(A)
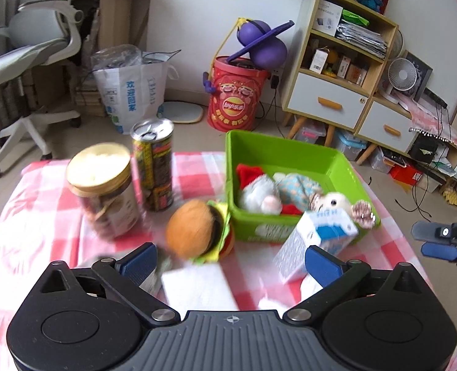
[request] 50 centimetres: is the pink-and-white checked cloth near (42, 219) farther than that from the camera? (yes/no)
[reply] no
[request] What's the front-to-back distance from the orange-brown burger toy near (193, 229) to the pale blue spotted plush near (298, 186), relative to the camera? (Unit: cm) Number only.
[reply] 10.7
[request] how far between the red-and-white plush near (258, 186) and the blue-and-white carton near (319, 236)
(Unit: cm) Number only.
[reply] 12.3
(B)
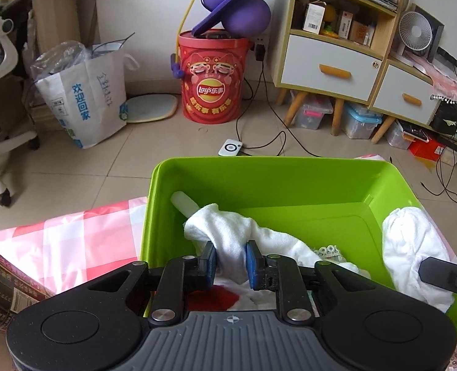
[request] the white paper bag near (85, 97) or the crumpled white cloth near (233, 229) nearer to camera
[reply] crumpled white cloth
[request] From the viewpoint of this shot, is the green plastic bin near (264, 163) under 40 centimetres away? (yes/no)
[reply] yes
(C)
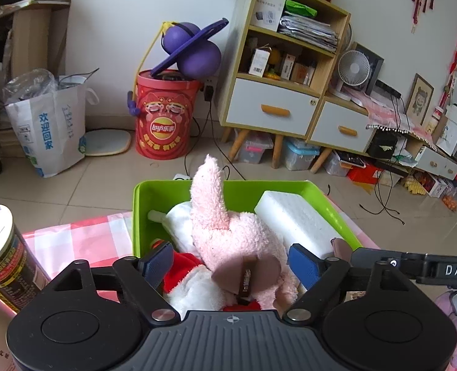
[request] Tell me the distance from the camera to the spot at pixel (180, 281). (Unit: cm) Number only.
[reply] 16.4
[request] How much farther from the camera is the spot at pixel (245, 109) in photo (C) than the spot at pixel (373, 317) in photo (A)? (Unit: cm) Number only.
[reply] 80.5
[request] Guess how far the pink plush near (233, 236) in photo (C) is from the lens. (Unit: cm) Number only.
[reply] 18.0
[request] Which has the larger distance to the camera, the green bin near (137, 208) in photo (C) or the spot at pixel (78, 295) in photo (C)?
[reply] green bin near (137, 208) in photo (C)
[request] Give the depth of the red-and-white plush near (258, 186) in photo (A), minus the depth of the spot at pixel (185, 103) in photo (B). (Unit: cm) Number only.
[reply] -55.7
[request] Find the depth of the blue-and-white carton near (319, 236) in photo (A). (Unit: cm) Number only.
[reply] 22.1
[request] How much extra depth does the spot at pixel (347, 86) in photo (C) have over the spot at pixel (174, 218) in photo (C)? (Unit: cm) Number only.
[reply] 81.0
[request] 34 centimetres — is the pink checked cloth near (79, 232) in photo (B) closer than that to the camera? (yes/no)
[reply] yes
